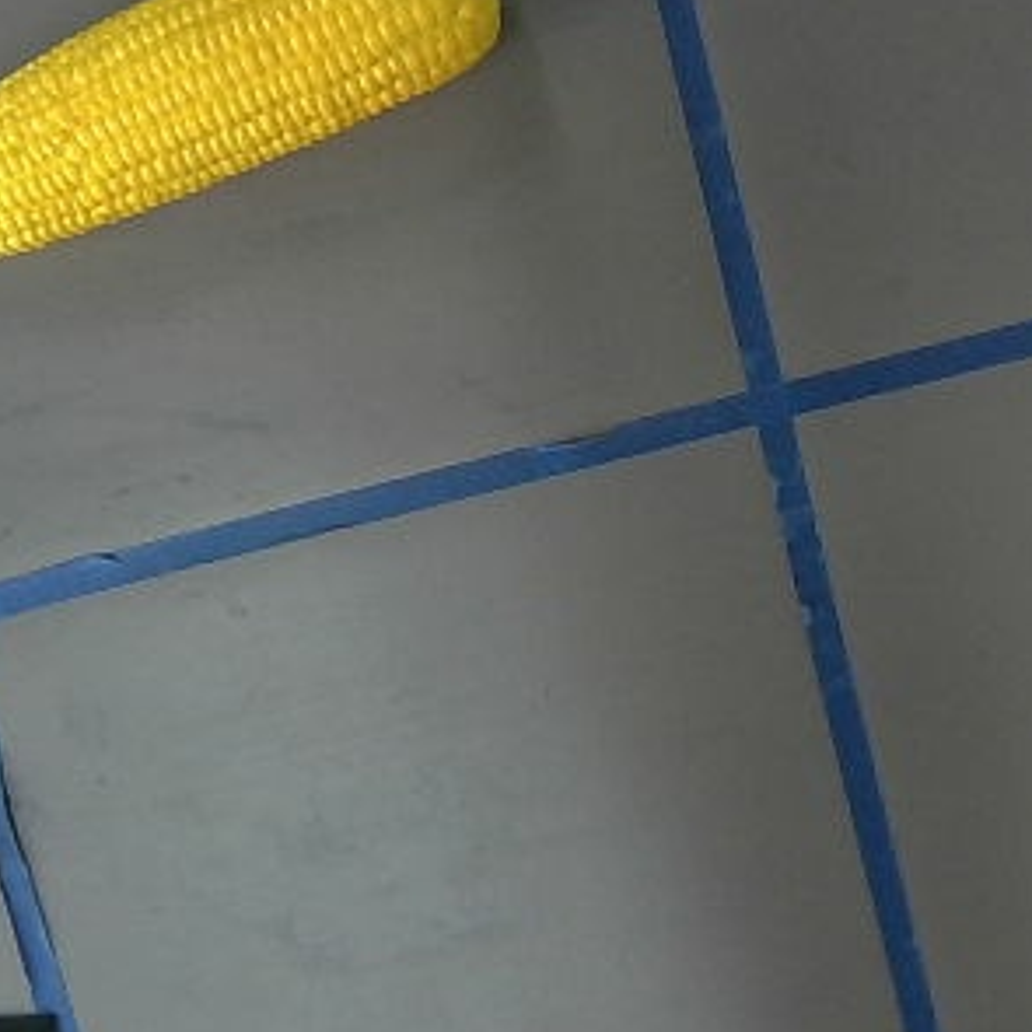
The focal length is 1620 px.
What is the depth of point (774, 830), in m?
0.46
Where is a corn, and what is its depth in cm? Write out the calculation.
Location: (365, 5)
Endpoints: (125, 11), (204, 186)
Span in pixels = sqrt((204 - 125)**2 + (186 - 11)**2) = 192 px
Physical span ~ 4.7 cm
Distance = focal length * physical span / span in pixels = 1620 * 4.7 / 192 = 39.7 cm
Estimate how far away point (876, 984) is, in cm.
45.9
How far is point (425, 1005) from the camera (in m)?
0.46
